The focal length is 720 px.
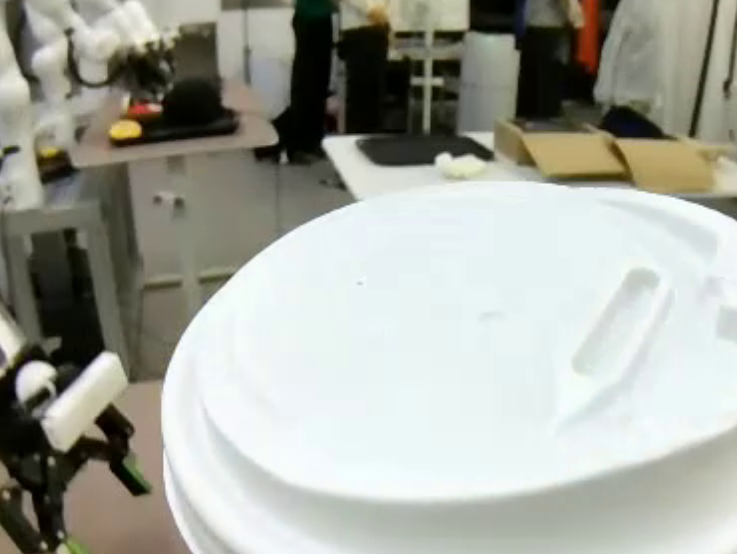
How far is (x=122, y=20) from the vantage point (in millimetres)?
2063

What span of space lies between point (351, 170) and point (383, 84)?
2.894 meters

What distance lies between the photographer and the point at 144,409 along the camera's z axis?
2.892 feet

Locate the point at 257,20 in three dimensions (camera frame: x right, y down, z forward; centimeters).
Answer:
(-96.6, -215.7, 586.1)

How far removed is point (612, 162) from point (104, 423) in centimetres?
147.8

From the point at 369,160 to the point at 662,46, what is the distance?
7.188 feet

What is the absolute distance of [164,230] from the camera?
138.62 inches

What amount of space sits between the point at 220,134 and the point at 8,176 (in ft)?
2.137

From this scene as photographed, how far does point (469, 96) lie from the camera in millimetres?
4889

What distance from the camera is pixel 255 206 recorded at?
402.5cm

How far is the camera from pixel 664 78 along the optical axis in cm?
337.9

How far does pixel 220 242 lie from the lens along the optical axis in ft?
11.679

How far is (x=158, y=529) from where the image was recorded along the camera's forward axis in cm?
69.3

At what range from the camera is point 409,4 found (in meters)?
4.814

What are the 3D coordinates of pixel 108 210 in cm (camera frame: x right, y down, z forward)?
(-83.2, -22.1, 222.3)

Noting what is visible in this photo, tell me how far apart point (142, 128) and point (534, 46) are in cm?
393.3

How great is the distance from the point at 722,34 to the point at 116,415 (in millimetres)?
4305

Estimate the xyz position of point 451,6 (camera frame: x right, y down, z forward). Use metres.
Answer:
(0.548, -1.940, 4.952)
